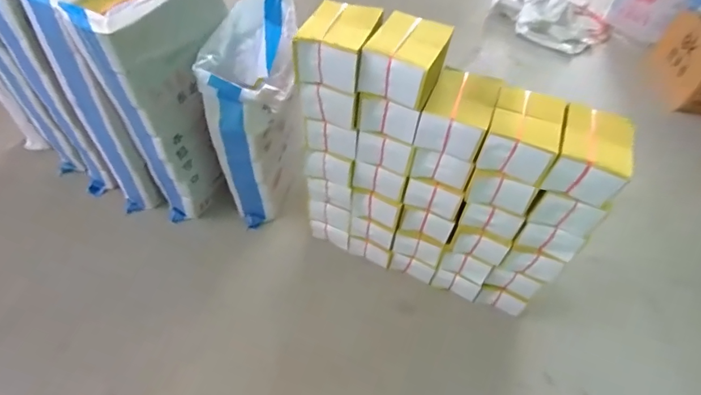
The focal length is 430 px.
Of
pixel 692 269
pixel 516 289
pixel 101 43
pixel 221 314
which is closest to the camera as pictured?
pixel 101 43

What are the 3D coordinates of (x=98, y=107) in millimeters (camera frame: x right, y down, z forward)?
(-773, -273, 1311)

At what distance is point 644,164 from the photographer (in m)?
2.30

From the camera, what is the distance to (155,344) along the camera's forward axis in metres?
1.48

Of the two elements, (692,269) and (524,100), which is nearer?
(524,100)

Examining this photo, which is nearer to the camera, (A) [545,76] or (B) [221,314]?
(B) [221,314]

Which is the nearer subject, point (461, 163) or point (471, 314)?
point (461, 163)

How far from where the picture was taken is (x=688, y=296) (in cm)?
198.7

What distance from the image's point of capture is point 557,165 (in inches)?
39.26

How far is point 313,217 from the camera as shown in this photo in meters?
1.48

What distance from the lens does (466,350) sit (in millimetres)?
1366

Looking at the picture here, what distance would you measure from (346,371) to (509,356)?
52.8 centimetres

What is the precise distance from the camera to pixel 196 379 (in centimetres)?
144.2

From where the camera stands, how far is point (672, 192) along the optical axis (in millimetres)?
2167

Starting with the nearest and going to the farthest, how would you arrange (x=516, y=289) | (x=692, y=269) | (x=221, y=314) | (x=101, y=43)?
1. (x=101, y=43)
2. (x=516, y=289)
3. (x=221, y=314)
4. (x=692, y=269)

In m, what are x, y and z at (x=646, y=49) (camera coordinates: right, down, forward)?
(1.515, -0.752, 2.259)

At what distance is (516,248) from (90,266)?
58.08 inches

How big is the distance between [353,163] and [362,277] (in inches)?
18.46

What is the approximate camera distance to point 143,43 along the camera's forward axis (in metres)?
1.08

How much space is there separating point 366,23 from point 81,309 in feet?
4.34

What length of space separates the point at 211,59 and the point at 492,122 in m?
0.79

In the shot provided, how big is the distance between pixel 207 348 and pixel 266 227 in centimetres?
47.8

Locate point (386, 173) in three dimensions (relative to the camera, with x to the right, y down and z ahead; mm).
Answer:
(103, -68, 1235)
